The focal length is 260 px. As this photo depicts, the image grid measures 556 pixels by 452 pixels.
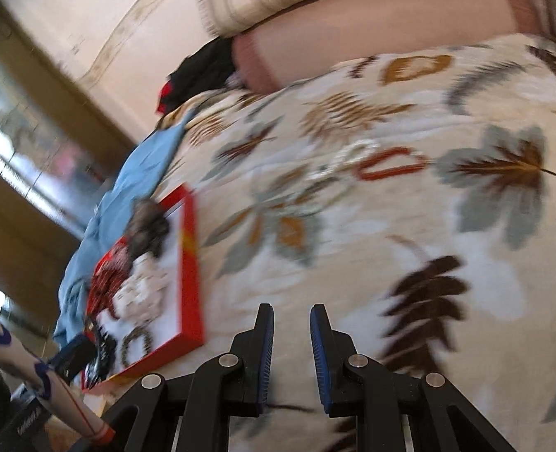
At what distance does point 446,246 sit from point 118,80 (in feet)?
4.716

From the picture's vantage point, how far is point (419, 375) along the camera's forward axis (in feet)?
0.371

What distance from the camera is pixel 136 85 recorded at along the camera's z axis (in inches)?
38.01

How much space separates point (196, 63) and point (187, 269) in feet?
2.523

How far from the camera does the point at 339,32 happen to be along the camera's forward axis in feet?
1.407

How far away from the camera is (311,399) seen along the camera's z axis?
0.137 meters

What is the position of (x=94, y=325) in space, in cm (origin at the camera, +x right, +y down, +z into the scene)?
(-25.1, 12.7, 25.6)

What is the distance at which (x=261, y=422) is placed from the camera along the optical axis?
0.141 metres

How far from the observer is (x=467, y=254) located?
0.459 ft

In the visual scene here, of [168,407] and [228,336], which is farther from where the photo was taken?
[228,336]

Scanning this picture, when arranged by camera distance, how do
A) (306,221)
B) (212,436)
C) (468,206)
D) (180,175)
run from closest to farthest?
(212,436) < (468,206) < (306,221) < (180,175)

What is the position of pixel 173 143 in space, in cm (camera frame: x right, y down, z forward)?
(-27.8, -22.3, 61.3)

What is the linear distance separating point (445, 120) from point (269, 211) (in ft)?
0.745

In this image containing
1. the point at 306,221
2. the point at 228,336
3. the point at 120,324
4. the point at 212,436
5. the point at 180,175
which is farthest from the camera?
the point at 180,175

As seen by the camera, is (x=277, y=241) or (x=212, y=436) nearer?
(x=212, y=436)

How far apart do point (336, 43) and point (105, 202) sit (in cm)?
74.1

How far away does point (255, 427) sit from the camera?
14.1cm

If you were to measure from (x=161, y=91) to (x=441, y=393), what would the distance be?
1165 millimetres

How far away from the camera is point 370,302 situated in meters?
0.162

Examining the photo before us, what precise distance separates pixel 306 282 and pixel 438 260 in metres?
0.104

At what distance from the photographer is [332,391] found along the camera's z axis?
0.208ft

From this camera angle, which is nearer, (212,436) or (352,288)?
(212,436)

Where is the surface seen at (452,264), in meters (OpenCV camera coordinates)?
(0.120, 0.025, 0.143)
